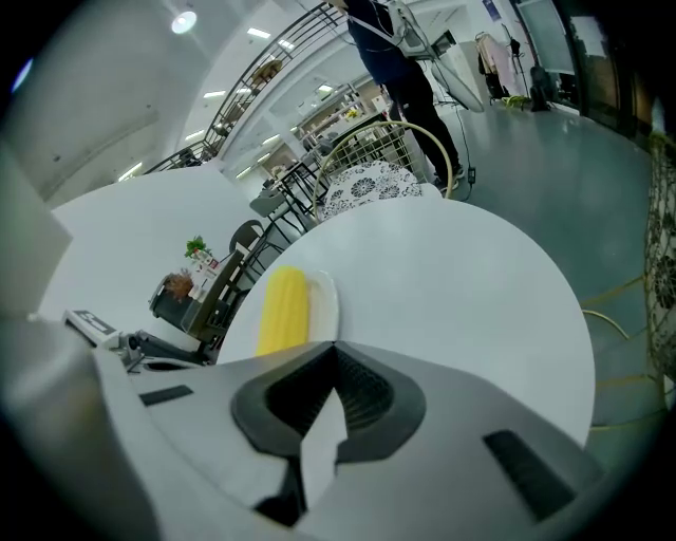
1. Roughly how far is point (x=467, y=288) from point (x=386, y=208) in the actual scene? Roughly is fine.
I get 0.17 m.
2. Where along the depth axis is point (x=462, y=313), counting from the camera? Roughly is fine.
Looks like 0.10 m.
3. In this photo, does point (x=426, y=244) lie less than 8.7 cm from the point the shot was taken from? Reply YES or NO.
NO.
